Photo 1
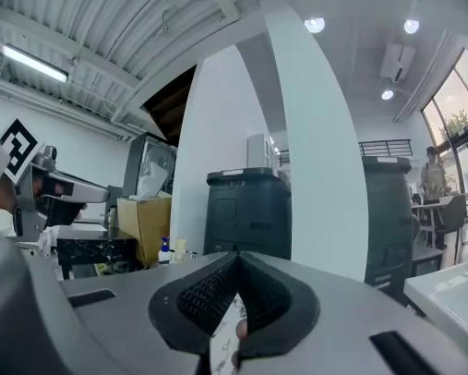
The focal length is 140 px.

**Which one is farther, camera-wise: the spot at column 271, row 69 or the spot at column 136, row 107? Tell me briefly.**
The spot at column 271, row 69 is more distant.

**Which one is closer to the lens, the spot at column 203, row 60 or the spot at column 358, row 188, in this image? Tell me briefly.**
the spot at column 358, row 188

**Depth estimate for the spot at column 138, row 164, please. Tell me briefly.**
1.54 m from the camera.

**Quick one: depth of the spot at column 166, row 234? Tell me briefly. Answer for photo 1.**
Around 0.98 m.

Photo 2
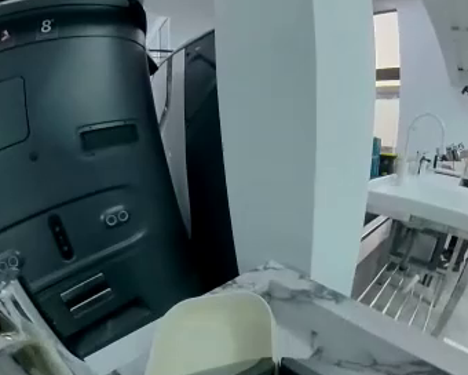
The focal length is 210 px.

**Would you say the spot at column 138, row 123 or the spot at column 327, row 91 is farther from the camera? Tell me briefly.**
It would be the spot at column 138, row 123.

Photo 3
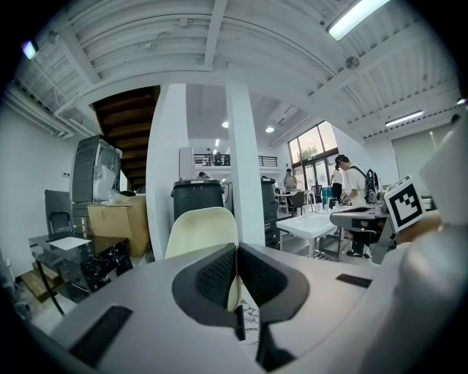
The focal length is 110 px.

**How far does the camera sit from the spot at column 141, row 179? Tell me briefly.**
Approximately 2.26 m.

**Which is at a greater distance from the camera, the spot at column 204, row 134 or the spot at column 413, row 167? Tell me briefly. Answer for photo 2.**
The spot at column 413, row 167 is further.

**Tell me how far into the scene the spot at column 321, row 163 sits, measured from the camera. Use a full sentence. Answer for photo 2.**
The camera is 0.28 m from the spot at column 321, row 163.

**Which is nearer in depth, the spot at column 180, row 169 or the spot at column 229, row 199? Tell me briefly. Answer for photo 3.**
The spot at column 229, row 199 is closest.

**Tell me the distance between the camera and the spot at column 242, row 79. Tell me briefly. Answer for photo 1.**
Somewhere near 2.21 m.

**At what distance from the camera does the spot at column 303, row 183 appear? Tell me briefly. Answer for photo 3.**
It's 5.53 m away.

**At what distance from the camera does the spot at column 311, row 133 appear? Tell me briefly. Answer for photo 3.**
Close to 4.80 m.

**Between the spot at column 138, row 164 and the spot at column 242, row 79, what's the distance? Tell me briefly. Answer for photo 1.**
About 2.32 m apart.

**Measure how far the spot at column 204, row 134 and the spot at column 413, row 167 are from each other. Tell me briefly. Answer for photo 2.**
About 1.38 m apart.

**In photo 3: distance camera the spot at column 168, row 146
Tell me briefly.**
1.39 m or so.

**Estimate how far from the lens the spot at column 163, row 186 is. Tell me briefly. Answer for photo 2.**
About 0.52 m.

